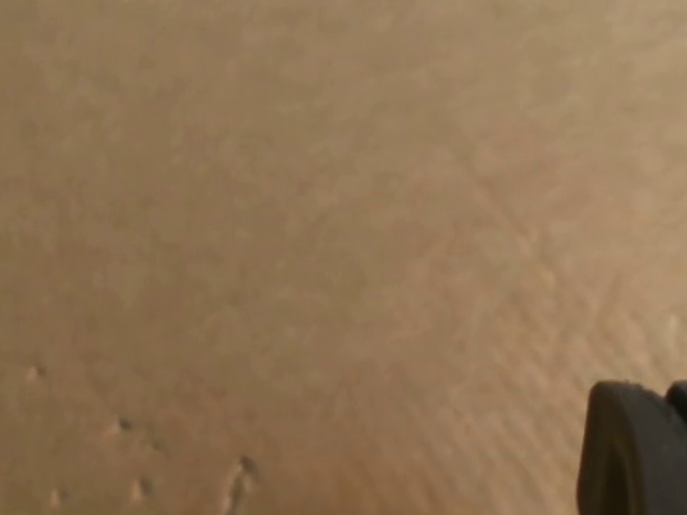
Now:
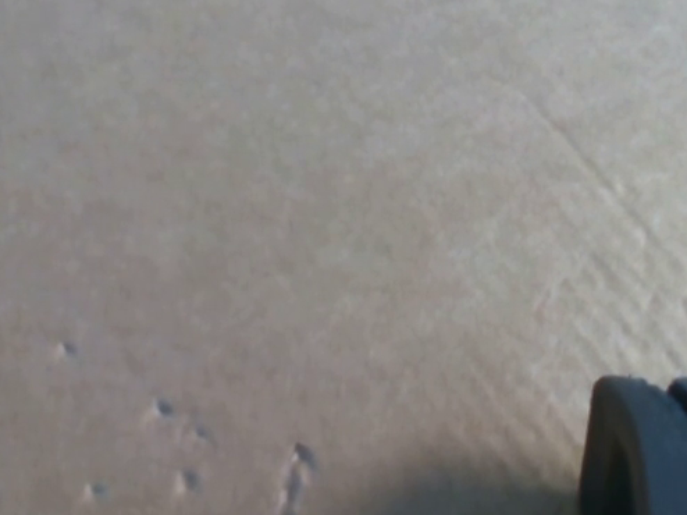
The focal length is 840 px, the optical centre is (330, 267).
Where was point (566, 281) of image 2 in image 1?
[484, 316]
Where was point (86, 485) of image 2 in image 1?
[53, 490]
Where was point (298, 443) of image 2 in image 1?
[243, 455]
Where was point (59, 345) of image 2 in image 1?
[31, 369]
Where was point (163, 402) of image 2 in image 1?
[123, 419]
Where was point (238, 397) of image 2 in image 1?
[190, 415]
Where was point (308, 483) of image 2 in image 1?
[250, 491]
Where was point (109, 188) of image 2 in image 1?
[80, 232]
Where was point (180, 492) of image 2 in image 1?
[136, 497]
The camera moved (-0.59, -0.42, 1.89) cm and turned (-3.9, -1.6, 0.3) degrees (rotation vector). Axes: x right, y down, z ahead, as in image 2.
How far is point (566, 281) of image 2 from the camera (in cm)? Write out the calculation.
Same point in image 1: (484, 316)
Lens distortion: small
Corrected for the turn = (484, 316) rotated by (3.9, 1.6, -0.3) degrees = (508, 258)
Disparity in x = 508 − 566 = -58 px
Pixels from centre = 508 − 330 = 178 px
Depth = (focal length × move right − pixels from centre × move ahead) ÷ disparity = (840 × (-0.59) − 178 × 1.89) ÷ (-58) = (-495.6 − 336.42) ÷ (-58) = -832.02 ÷ (-58) = 14.3 cm
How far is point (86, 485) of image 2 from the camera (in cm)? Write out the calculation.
Same point in image 1: (53, 490)
Lens distortion: small
Corrected for the turn = (53, 490) rotated by (3.9, 1.6, -0.3) degrees = (84, 429)
Disparity in y = 429 − 485 = -56 px
Pixels from centre = 429 − 267 = 162 px
Depth = (focal length × move down − pixels from centre × move ahead) ÷ disparity = (840 × (-0.42) − 162 × 1.89) ÷ (-56) = (-352.8 − 306.18) ÷ (-56) = -658.98 ÷ (-56) = 11.8 cm
